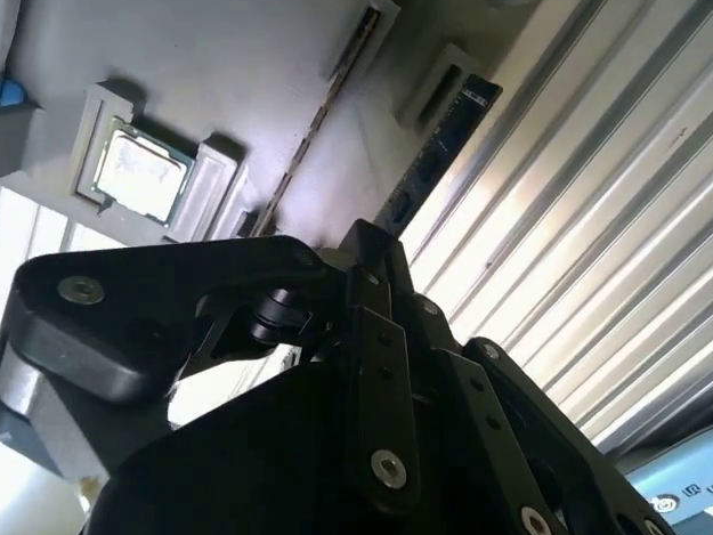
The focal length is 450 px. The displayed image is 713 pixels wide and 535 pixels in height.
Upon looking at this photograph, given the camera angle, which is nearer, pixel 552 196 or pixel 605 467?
pixel 605 467

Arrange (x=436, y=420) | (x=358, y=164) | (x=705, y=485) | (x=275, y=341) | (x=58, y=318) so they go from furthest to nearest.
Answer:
(x=705, y=485)
(x=358, y=164)
(x=275, y=341)
(x=436, y=420)
(x=58, y=318)

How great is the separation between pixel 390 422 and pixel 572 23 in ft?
0.60

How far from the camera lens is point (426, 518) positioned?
0.211ft

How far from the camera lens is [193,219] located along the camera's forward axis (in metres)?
0.21

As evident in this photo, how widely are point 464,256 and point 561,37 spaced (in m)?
0.10

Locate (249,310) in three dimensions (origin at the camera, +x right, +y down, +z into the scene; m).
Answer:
(-0.025, 0.010, 0.105)

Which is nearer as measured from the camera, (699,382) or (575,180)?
(575,180)

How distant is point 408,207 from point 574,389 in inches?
7.64

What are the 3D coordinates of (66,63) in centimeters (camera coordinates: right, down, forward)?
(-12.1, -8.5, 18.5)

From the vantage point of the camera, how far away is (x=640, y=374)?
0.871ft

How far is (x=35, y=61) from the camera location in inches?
7.28

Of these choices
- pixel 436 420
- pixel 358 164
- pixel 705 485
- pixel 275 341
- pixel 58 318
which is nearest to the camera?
pixel 58 318

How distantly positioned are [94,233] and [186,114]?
8.7 centimetres

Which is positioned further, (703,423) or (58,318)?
(703,423)

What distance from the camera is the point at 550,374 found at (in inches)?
10.54

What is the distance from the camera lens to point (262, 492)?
0.198 ft

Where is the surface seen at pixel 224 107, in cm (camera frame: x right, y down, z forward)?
(-5.7, -6.9, 19.3)

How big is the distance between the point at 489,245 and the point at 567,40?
9.6 cm

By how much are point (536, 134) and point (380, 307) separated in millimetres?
138

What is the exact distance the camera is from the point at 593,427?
28.7 centimetres

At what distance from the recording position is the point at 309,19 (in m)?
0.18

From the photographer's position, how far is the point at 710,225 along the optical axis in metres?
0.22
